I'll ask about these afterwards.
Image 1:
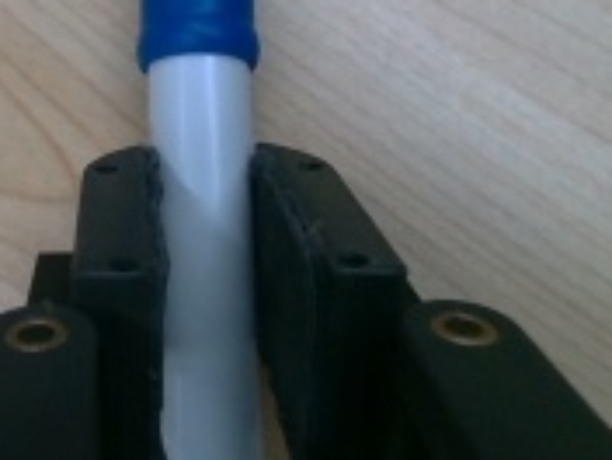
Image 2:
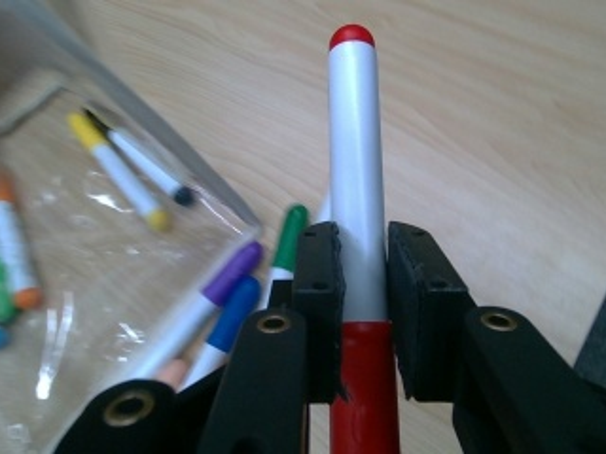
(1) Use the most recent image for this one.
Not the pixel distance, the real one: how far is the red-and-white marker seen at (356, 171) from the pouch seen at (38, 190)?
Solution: ~30.7 centimeters.
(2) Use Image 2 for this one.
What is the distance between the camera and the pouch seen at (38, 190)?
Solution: ~33.2 centimeters.
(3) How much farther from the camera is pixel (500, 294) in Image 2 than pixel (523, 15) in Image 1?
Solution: 12.1 centimeters.
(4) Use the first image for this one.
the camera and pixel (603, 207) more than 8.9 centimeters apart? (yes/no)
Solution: Yes.
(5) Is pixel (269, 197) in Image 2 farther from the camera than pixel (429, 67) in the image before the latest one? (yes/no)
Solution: Yes.
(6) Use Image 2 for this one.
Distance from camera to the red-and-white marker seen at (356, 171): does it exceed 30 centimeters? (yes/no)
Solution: No.
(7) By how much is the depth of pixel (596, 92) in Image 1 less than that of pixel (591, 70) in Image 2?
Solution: 17.2 centimeters.
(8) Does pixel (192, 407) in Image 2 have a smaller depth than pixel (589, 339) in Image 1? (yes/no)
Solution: Yes.
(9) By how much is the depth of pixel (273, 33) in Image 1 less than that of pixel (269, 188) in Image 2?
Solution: 18.4 centimeters.
